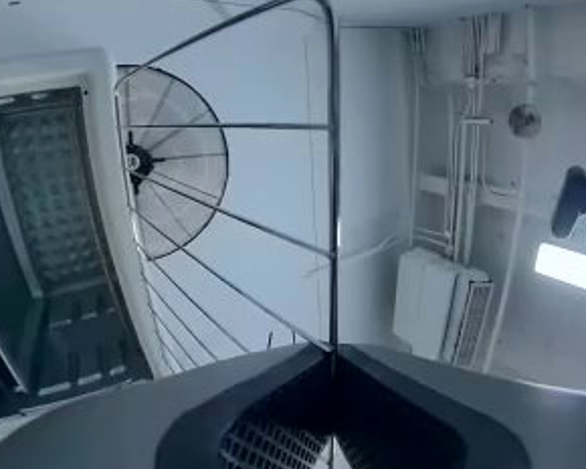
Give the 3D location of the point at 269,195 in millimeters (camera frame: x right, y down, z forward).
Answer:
(-148, -244, 1902)

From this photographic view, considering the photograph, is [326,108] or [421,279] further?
[421,279]

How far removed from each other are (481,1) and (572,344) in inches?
100.68

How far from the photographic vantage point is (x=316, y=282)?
2.302m

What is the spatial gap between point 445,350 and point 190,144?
8.076 feet

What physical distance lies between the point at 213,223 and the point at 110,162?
5.124ft

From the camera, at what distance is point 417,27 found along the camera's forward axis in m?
1.859

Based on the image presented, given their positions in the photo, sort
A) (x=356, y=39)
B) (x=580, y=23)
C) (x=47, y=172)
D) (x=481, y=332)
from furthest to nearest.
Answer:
(x=481, y=332)
(x=356, y=39)
(x=580, y=23)
(x=47, y=172)

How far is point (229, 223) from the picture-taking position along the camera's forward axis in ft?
5.973

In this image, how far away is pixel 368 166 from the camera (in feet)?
7.317

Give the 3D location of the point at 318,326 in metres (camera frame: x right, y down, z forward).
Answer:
(0.193, 0.746, 2.449)

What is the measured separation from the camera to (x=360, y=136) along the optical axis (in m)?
2.109

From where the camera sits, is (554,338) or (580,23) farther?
(554,338)

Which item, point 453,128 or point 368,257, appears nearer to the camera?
point 453,128

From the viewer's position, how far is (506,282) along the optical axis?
182.7cm

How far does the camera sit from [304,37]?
1.670 meters

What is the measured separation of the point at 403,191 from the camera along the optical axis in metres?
2.495

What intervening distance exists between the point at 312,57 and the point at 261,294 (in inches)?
63.04

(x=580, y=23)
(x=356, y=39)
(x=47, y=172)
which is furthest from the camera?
(x=356, y=39)

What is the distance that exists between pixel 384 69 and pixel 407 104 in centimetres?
36.1

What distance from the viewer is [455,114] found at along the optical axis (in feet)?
6.341

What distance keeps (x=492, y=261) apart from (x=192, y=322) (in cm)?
218.8

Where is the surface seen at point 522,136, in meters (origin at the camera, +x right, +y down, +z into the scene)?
(1.298, -0.527, 1.381)
